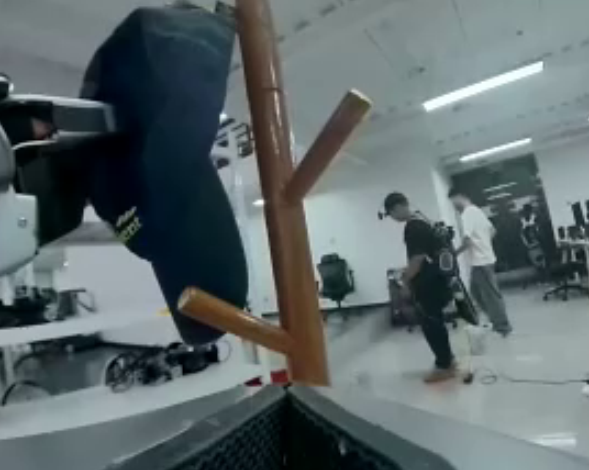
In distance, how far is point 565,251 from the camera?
414.4cm

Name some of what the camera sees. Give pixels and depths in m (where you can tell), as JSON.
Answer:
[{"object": "cap", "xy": [163, 161], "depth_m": 0.209}, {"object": "stand", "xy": [260, 152]}]

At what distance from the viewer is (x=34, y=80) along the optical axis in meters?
1.738

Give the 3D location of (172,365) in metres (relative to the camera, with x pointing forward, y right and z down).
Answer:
(1.579, -0.623, 0.676)

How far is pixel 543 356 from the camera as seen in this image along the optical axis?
2.244 m

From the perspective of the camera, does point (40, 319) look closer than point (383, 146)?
Yes

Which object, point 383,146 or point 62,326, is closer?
point 62,326

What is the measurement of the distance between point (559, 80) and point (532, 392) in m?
3.651

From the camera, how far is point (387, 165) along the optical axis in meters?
4.717

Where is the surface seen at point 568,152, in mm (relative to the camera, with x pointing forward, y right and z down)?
(4090, 4103, -1213)

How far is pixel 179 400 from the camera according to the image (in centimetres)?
127.1

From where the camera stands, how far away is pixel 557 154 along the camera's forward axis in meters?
4.181

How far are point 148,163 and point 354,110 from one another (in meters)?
0.138

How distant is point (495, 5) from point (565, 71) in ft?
6.171

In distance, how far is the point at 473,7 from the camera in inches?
82.44

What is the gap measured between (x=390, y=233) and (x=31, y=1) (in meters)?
4.673

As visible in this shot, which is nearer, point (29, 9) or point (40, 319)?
point (40, 319)

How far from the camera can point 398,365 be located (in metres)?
3.046
